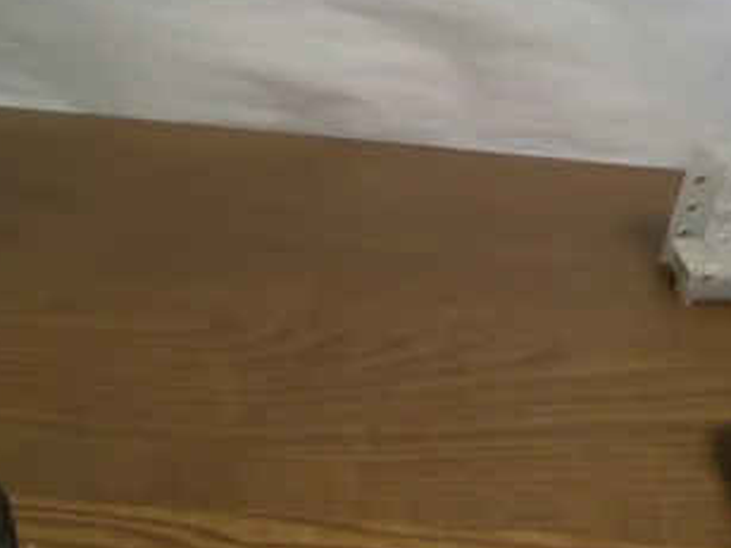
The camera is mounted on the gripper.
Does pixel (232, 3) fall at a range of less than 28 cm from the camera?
Nope.
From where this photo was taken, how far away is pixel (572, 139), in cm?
62.3 cm.
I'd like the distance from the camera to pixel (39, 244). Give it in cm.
46.9 cm.
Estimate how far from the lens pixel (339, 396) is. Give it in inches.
14.7 in.
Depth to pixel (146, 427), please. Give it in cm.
34.8 cm.
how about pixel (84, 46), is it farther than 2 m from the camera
Nope.
